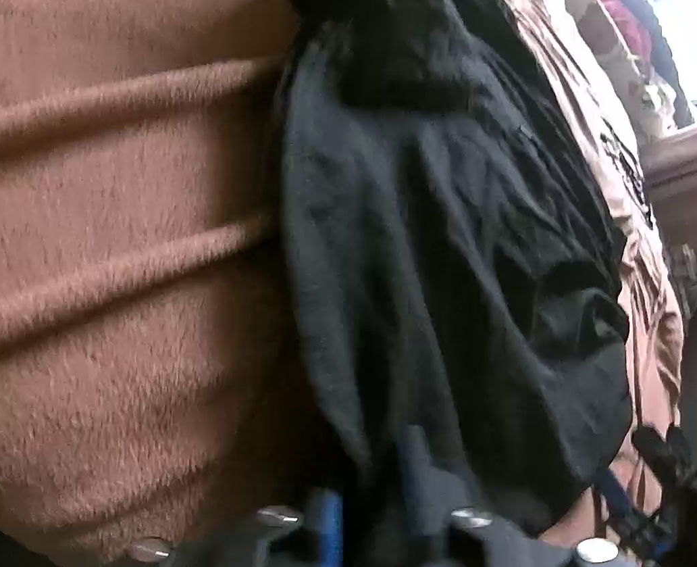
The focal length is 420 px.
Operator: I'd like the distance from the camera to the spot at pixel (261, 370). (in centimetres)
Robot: Approx. 10 cm
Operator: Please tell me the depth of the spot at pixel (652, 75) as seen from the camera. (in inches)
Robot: Approx. 48 in
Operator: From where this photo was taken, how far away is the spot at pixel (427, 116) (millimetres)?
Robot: Approx. 179 mm
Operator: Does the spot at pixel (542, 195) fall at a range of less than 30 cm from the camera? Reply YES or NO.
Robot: YES
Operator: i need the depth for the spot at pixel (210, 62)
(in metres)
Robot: Approx. 0.12 m
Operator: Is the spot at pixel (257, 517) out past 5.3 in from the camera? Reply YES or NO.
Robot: NO
